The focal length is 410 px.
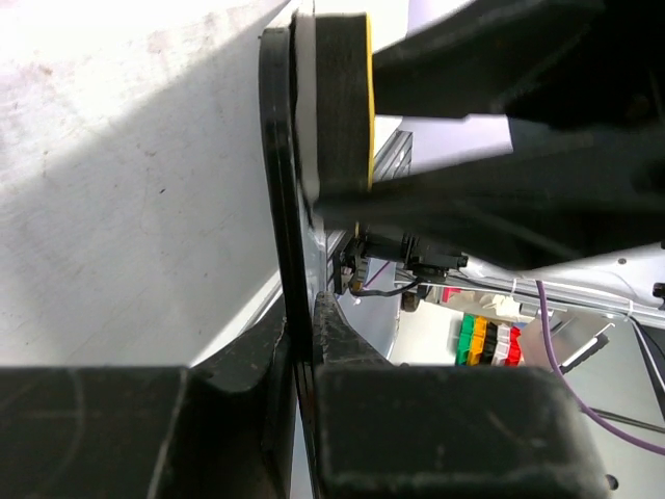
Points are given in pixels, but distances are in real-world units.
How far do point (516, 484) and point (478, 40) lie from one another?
105mm

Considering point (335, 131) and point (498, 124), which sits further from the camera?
point (498, 124)

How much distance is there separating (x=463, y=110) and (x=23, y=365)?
0.191 meters

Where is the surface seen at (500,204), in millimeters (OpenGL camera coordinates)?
(43, 12, -99)

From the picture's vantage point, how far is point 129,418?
0.031 meters

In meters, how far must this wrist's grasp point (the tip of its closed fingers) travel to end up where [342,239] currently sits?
0.351

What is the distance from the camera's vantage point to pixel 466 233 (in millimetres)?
128

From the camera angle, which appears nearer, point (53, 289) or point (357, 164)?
point (357, 164)

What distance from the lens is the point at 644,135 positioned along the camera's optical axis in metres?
0.082

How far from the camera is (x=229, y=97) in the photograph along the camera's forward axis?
24.6 centimetres

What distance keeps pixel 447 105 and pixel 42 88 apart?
0.143 m

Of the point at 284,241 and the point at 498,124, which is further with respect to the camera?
the point at 498,124

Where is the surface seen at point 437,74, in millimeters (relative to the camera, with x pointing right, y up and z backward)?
(32, 51, -115)

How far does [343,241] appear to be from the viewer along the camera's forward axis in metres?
0.503

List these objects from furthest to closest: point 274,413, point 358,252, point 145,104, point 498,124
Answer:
point 498,124 > point 358,252 > point 145,104 > point 274,413

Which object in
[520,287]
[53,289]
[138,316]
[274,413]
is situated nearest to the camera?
[274,413]

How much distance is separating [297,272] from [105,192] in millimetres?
129

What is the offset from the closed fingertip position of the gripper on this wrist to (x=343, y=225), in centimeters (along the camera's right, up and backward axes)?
(1.1, 2.5, 3.2)

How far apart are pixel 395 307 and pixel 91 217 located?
88.3 cm

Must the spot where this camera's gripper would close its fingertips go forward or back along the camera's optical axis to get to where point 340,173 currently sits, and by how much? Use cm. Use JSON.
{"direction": "back", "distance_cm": 5.5}

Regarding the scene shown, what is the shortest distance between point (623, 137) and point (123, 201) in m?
0.187

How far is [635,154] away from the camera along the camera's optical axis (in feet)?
0.270

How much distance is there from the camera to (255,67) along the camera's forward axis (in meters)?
0.265

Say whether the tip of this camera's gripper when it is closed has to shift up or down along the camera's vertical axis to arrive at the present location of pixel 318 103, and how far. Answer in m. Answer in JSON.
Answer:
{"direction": "up", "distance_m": 0.049}

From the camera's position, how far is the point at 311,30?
3.41 inches

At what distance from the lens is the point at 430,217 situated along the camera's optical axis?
0.114m

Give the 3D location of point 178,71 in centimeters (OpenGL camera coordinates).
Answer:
(-7.4, 9.2, -20.4)
